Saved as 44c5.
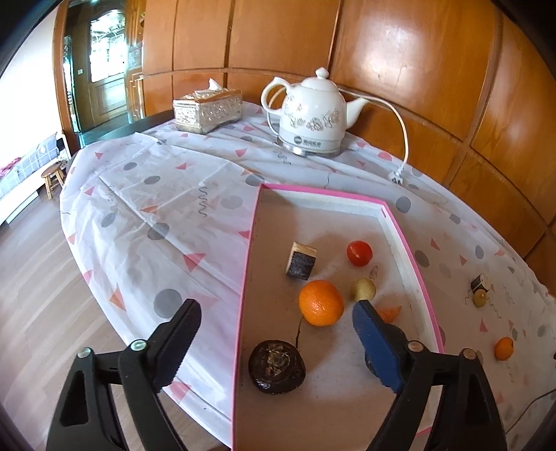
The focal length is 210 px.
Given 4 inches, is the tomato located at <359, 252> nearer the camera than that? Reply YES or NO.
NO
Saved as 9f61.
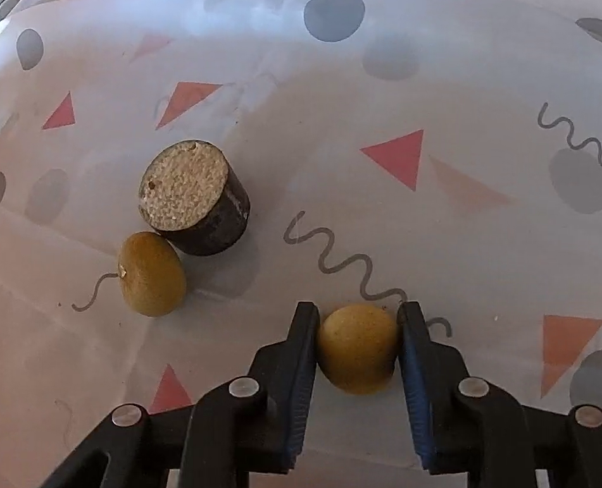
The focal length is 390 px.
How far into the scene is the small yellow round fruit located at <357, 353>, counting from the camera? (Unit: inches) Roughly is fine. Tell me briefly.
Maybe 4 inches.
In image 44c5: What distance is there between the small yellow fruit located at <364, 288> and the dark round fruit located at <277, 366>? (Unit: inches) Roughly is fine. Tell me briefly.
About 4 inches.
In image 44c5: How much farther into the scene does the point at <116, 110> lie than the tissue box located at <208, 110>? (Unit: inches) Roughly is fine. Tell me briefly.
Something like 80 inches.
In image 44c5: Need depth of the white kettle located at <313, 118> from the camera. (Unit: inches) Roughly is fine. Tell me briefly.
Around 15 inches.
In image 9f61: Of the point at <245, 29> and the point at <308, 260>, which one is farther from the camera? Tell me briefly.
The farther one is the point at <245, 29>.
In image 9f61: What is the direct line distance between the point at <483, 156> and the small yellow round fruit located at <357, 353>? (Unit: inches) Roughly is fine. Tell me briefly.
Roughly 4 inches.
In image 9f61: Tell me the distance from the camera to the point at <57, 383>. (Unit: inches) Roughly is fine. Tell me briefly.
Looks like 5 inches.
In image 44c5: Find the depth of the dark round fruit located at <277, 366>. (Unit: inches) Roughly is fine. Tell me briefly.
About 5 inches from the camera.
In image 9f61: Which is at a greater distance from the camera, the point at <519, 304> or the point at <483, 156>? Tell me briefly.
The more distant is the point at <483, 156>.
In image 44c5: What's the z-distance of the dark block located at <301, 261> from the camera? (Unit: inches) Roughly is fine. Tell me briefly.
8 inches from the camera.
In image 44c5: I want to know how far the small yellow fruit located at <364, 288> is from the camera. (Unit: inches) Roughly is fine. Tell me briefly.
8 inches from the camera.
